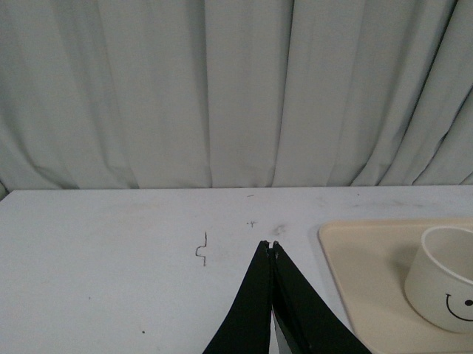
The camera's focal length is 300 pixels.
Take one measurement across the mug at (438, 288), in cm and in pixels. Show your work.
Real size ≈ 11.4 cm
Edges: (438, 226), (438, 327)
Apparent size = 327 - 226 = 101 px
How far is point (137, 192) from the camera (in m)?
0.578
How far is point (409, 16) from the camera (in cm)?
41.3
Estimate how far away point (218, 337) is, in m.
0.061
